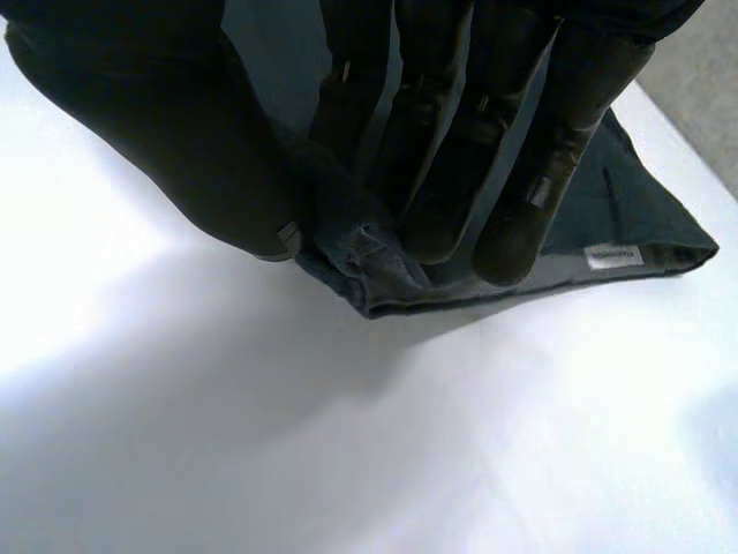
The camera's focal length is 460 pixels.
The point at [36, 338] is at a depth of 0.15 metres.
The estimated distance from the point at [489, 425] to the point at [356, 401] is 0.07 metres.
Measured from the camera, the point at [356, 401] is 0.19 metres away.
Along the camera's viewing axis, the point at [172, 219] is 0.19 metres out.
